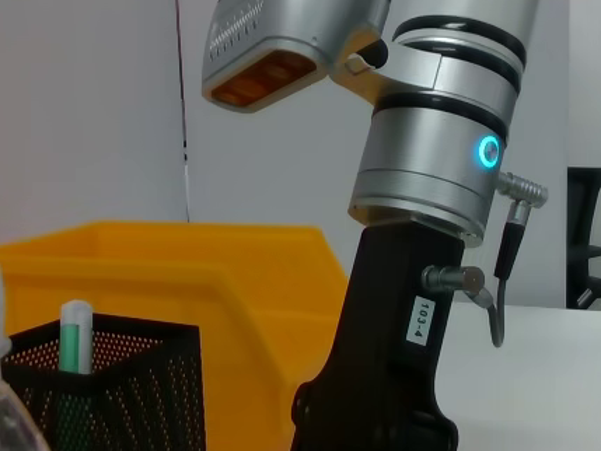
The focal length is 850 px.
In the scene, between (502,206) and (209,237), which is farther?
(502,206)

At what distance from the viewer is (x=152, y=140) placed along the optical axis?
0.870m

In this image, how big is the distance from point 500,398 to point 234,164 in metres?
0.437

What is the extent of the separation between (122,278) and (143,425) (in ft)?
0.501

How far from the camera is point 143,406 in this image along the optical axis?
0.344 m

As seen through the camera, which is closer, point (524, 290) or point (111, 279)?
point (111, 279)

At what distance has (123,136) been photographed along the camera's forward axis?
824mm

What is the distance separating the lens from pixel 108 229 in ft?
2.087

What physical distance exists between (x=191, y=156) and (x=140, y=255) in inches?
12.77

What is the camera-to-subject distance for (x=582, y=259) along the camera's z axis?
172.5 cm

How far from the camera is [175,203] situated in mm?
917

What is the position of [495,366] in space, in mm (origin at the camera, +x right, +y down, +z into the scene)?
(145, 105, 643)

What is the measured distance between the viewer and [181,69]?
91.6 centimetres

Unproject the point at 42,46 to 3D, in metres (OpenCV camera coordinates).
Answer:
(-0.215, -0.149, 0.712)

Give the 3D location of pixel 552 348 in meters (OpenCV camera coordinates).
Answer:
(0.200, 0.097, 0.683)

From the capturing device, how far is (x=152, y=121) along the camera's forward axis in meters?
0.869

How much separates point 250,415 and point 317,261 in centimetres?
13.7

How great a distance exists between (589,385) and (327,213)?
36.6cm

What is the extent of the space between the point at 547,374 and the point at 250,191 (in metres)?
0.405

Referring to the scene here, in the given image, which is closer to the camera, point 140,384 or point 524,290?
point 140,384

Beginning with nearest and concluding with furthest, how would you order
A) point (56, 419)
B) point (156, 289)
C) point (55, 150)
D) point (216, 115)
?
point (56, 419)
point (156, 289)
point (55, 150)
point (216, 115)

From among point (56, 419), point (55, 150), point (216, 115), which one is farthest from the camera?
point (216, 115)

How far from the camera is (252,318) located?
454 mm
